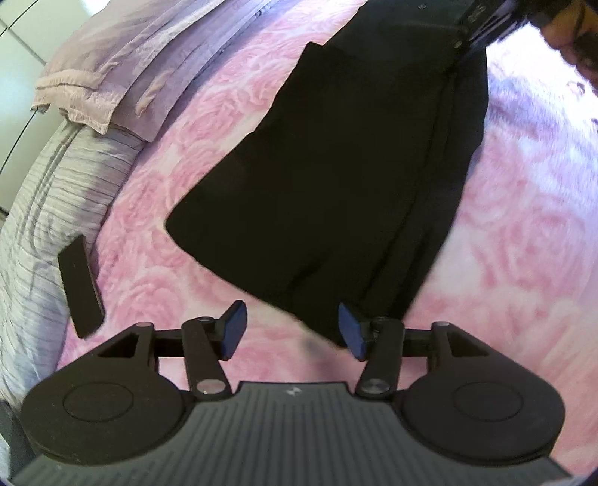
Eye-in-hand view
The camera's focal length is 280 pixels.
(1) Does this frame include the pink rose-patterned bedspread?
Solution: Yes
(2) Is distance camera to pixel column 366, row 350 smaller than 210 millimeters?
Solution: Yes
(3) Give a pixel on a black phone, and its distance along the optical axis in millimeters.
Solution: column 80, row 280, 368 millimeters
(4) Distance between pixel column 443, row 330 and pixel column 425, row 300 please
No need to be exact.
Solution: Roughly 102 millimeters
